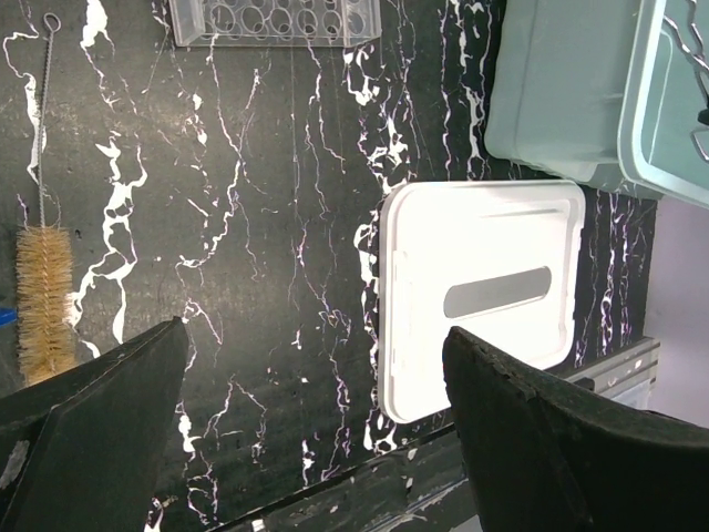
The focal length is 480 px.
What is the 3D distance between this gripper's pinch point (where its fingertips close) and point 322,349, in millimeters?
239

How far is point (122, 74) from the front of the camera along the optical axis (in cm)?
26.5

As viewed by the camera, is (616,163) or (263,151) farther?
(616,163)

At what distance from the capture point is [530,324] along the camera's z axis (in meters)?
0.530

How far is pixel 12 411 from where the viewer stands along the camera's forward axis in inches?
2.83

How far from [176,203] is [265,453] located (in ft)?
0.663

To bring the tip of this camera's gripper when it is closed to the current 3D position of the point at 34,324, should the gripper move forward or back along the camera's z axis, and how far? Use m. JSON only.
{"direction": "forward", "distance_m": 0.090}

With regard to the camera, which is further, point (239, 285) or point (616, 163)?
point (616, 163)

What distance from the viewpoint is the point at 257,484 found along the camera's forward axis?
36.4cm

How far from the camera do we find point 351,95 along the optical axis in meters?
0.364

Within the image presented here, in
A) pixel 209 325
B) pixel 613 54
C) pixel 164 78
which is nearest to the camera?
pixel 164 78

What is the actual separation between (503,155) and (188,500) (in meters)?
0.390

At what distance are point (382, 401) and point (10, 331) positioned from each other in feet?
0.951

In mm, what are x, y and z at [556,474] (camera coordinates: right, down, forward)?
(32, 34, 79)

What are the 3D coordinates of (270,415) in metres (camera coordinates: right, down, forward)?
(-0.064, 0.114, 0.362)

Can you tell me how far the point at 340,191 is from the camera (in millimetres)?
370

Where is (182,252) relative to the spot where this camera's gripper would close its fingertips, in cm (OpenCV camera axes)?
(-9.7, -2.8, 15.3)

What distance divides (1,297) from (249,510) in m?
0.237

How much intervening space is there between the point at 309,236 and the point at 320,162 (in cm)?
5.6

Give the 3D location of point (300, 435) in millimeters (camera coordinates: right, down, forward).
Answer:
(-44, 136, 382)

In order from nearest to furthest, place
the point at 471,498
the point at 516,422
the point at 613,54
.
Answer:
the point at 516,422 < the point at 613,54 < the point at 471,498

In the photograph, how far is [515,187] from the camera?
1.578 ft

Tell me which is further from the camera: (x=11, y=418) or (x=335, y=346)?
(x=335, y=346)

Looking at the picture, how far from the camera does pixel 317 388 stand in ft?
1.264

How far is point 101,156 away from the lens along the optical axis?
0.264m

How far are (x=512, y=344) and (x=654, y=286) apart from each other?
1.203 feet

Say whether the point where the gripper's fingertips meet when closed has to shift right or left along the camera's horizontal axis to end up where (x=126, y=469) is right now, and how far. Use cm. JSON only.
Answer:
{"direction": "left", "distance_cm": 3.6}
